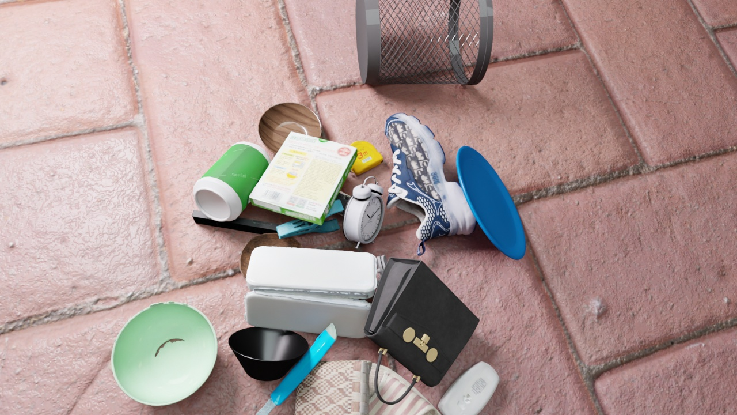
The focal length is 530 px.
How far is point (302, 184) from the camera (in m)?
0.90
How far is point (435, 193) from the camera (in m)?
0.93
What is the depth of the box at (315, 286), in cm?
87.0
